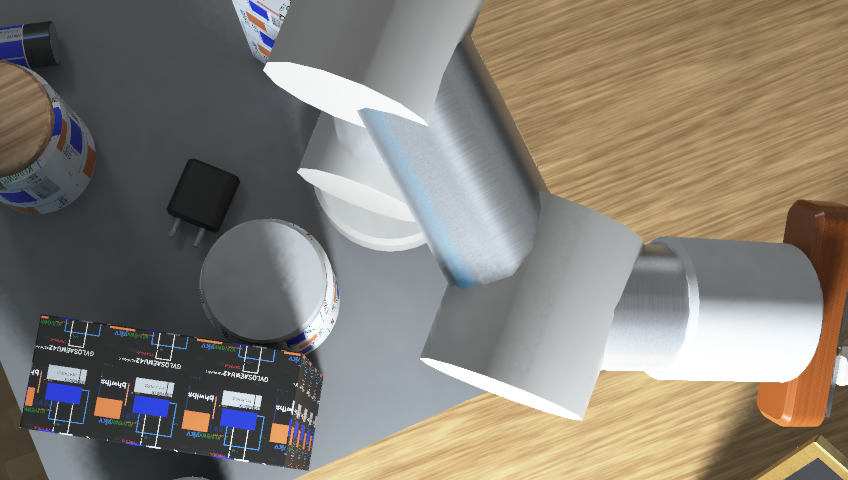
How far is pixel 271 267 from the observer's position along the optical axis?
3.200 feet

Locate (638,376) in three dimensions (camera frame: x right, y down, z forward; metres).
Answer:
(0.153, 0.097, 1.076)

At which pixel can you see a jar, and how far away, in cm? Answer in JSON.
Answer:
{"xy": [270, 287], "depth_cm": 97.3}

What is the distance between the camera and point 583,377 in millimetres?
721

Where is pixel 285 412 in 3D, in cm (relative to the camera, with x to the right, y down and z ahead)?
(-8.0, 10.0, 87.0)

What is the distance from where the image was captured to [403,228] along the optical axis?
105.6cm

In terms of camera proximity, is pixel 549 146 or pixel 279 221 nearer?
pixel 279 221

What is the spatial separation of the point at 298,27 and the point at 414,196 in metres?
0.10

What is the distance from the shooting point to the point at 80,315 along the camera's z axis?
3.545 feet

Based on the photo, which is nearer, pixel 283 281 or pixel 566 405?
pixel 566 405

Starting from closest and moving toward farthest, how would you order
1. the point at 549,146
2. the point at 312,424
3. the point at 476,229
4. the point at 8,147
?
the point at 476,229, the point at 8,147, the point at 312,424, the point at 549,146

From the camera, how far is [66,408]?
870mm

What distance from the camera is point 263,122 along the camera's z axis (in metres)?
1.10

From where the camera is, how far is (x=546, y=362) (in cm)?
70.7

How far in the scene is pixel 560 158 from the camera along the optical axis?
1101mm

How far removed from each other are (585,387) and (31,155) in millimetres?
428

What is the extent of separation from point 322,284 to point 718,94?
1.120ft

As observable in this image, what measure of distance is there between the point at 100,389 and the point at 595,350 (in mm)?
309
